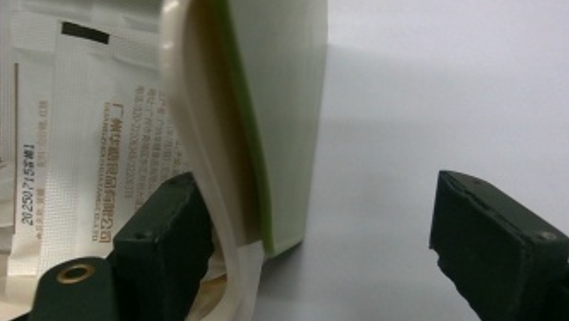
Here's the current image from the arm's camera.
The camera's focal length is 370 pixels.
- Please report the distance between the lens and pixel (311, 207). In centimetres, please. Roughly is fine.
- From the viewpoint of this photo, pixel (311, 207) is 15 cm away.
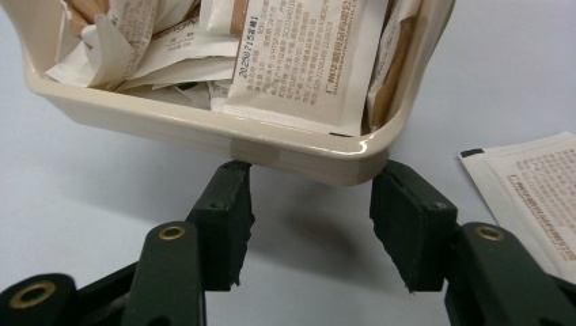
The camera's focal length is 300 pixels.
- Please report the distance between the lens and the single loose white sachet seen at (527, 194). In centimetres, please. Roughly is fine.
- From the viewpoint of this photo, the single loose white sachet seen at (527, 194) is 12 cm away.
